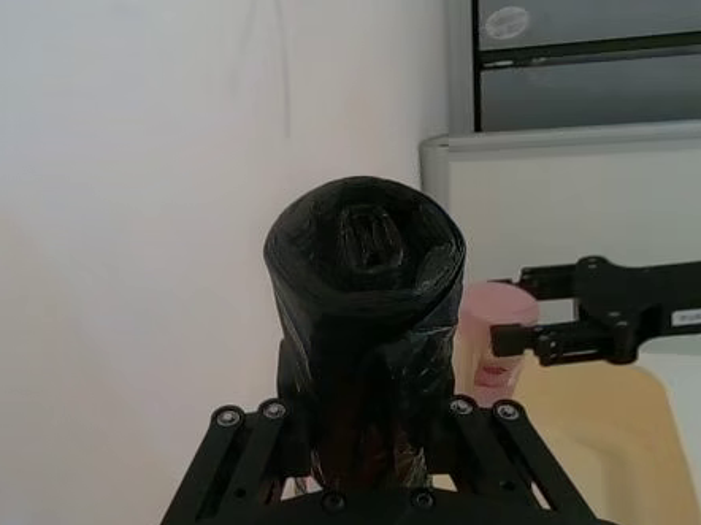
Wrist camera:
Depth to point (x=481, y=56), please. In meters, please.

approx. 1.350 meters

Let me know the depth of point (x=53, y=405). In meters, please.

approx. 0.225 meters

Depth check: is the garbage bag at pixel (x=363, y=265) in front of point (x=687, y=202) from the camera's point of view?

yes

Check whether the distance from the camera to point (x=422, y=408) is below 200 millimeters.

yes

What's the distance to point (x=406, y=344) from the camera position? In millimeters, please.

approx. 138 millimeters

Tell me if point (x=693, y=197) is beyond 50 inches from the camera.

no

